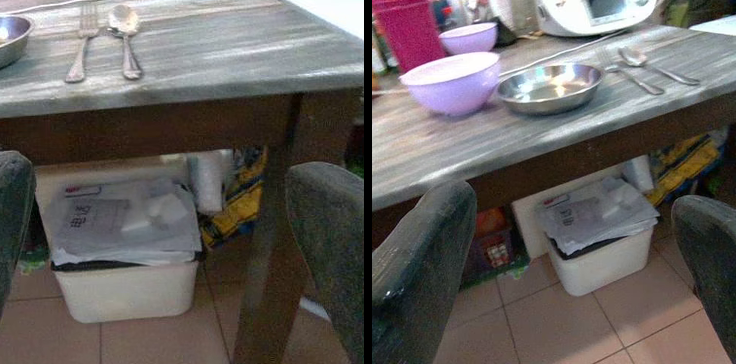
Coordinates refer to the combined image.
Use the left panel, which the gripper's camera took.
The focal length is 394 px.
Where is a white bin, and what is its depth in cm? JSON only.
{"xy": [122, 284], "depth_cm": 88.2}
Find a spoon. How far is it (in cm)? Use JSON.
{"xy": [127, 37], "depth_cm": 46.5}
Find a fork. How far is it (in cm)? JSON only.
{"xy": [77, 69], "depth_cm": 40.1}
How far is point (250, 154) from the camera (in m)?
0.924
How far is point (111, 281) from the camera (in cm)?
87.7
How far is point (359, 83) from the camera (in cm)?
36.3
